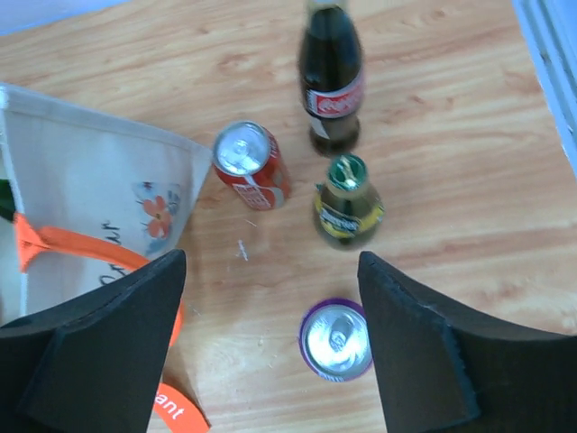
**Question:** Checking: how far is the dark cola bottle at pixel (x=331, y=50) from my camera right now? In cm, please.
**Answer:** roughly 24.8 centimetres

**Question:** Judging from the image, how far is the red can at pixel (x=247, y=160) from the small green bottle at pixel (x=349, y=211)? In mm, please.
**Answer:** roughly 108 millimetres

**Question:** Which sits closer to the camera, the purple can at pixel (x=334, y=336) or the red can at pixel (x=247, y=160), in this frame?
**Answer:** the purple can

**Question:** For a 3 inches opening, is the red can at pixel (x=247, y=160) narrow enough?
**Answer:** yes

